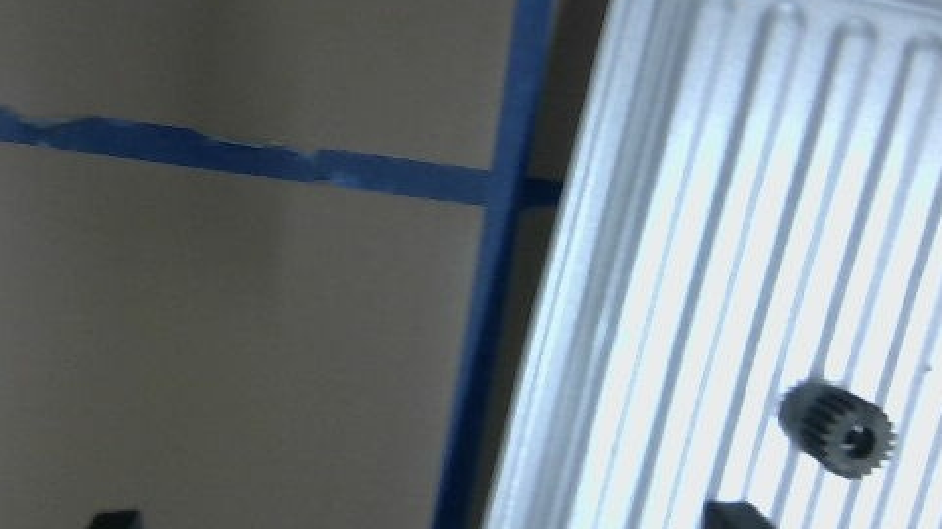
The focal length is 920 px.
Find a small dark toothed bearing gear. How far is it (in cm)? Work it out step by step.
Location: (830, 423)
Endpoints: (819, 460), (852, 394)
Size in the image = √((852 − 819)² + (460 − 394)²) = 74 px
Physical size ≈ 2.0 cm
Distance from the camera = focal length × physical size ÷ size in the image = 920 × 2.0 ÷ 74 = 24.9 cm
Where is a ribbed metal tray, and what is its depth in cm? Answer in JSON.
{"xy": [769, 222], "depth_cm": 25.2}
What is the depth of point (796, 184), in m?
0.25
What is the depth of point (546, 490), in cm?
25.9
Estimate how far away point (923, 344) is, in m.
0.26
